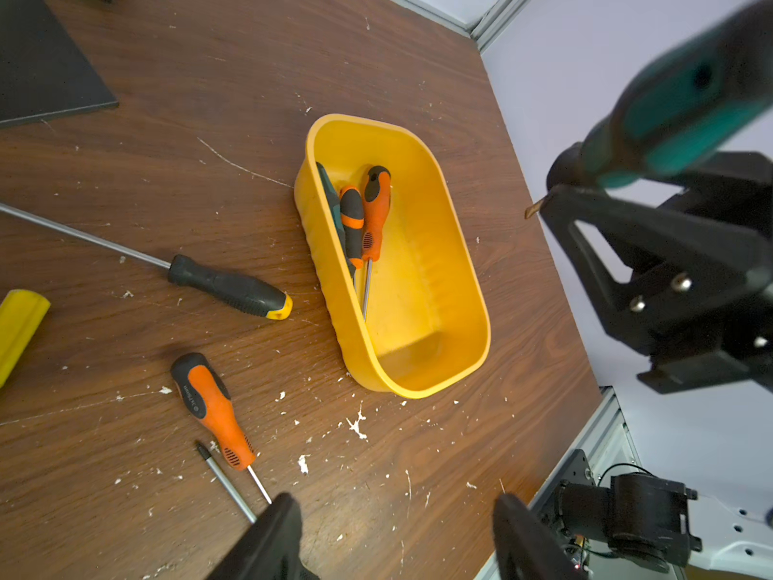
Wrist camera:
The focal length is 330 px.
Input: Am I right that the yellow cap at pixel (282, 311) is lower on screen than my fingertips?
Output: No.
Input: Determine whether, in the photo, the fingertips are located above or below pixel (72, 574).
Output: The fingertips appear above pixel (72, 574) in the photo.
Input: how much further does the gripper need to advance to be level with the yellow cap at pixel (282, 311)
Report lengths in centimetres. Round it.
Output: 17 centimetres ahead.
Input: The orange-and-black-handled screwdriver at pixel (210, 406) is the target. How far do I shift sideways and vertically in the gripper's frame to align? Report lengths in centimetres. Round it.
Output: Move the gripper 12 centimetres to the left and 6 centimetres down.
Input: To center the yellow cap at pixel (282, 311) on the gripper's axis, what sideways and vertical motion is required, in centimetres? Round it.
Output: In gripper coordinates, pointing the fingers straight at the yellow cap at pixel (282, 311) calls for a shift of 9 centimetres to the left and 3 centimetres down.
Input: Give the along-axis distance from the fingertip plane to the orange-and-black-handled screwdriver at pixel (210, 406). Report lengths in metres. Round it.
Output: The orange-and-black-handled screwdriver at pixel (210, 406): 0.11 metres.
